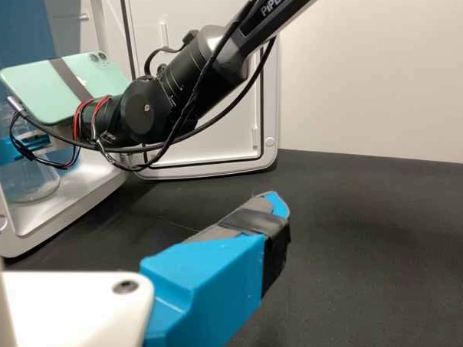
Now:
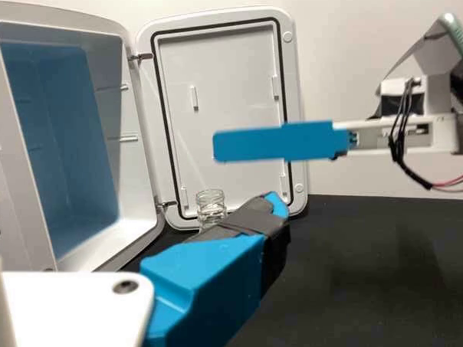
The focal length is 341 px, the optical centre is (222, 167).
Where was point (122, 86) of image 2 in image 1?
[81, 15]
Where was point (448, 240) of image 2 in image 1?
[407, 198]
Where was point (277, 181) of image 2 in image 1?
[249, 133]
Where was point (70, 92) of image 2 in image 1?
[20, 17]
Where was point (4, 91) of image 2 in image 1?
out of view
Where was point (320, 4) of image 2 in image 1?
out of view
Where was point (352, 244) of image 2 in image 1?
[317, 199]
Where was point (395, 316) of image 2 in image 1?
[353, 269]
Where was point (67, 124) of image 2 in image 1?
[17, 55]
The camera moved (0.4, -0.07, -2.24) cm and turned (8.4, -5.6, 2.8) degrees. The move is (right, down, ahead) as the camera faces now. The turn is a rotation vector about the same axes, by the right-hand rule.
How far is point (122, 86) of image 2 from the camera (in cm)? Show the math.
Same point in image 1: (81, 15)
Lens distortion: small
With the camera's turn undone = (81, 15) rotated by (-8.4, 5.6, -2.8) degrees = (119, 81)
Parallax in y = 81 - 86 = -5 px, too small to triangulate
Estimated depth ~ 57.4 cm
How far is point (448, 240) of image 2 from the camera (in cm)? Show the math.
Same point in image 1: (407, 198)
Lens distortion: too large to triangulate
Estimated depth ~ 49.8 cm
